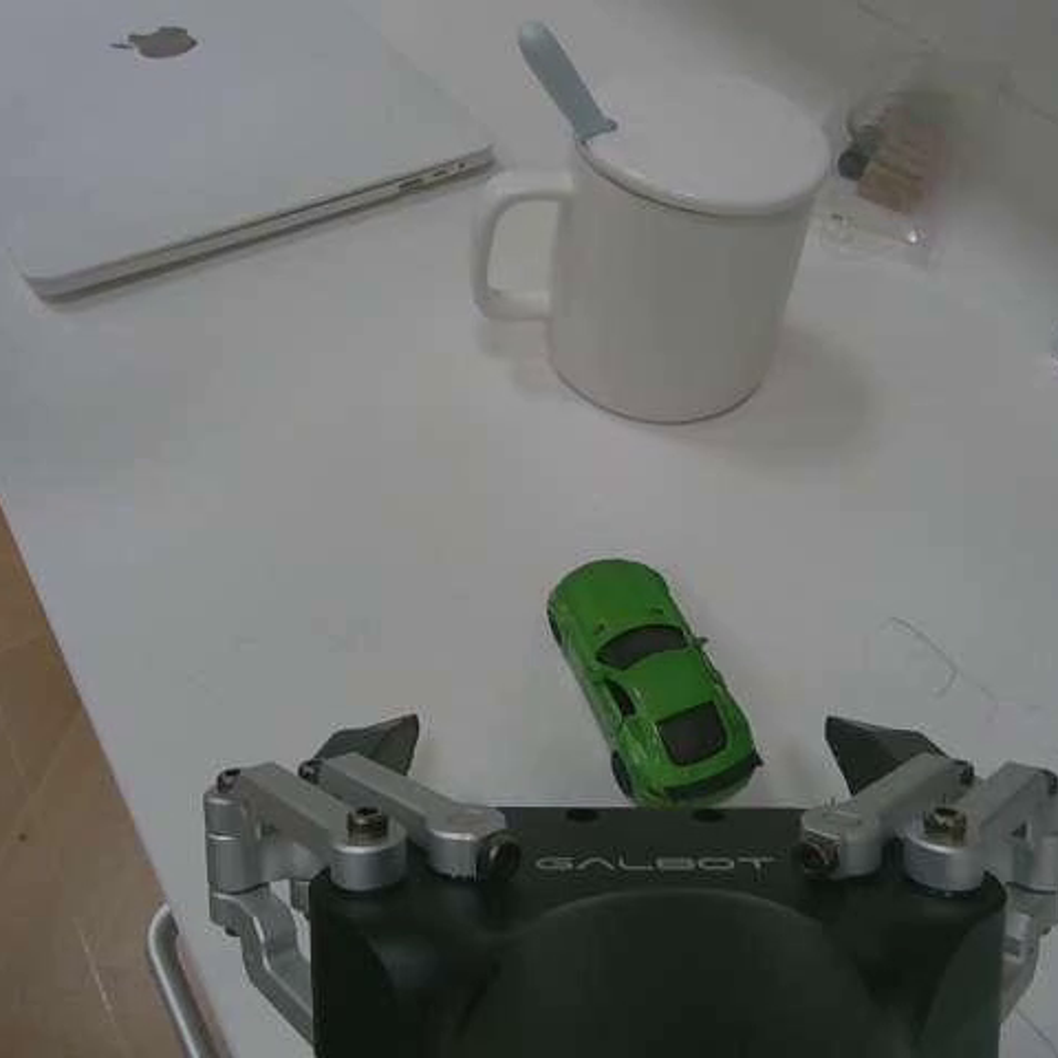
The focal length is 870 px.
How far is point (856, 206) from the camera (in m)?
0.42
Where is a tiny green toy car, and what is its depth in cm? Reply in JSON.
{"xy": [646, 706], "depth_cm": 23.5}
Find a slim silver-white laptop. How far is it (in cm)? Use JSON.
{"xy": [175, 111], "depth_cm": 40.2}
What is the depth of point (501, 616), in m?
0.28
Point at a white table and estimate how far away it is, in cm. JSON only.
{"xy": [221, 488], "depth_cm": 29.3}
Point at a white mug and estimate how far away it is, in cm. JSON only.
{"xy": [684, 243], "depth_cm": 27.0}
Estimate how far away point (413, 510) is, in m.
0.30
